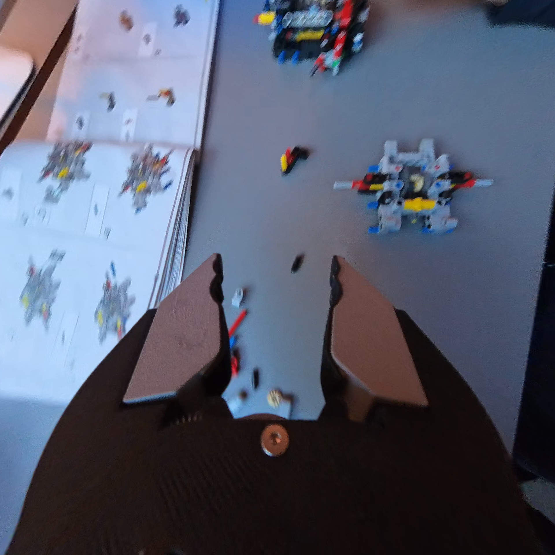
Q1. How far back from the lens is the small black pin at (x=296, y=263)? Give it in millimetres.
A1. 217

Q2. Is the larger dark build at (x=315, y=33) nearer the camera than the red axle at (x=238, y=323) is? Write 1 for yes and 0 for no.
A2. 0

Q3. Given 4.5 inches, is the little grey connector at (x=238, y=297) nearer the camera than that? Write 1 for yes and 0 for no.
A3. 0

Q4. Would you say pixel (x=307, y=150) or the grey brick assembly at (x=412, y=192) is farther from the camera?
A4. pixel (x=307, y=150)

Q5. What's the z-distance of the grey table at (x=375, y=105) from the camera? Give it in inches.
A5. 9.6

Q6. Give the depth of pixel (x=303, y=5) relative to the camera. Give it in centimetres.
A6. 24.1

